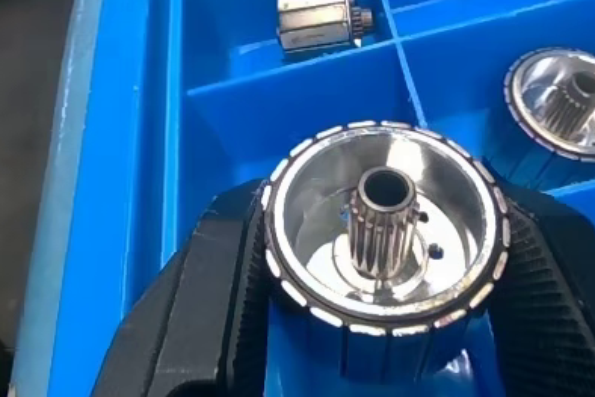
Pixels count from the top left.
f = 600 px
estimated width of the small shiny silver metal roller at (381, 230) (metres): 0.033
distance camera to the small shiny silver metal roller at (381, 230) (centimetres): 7.9
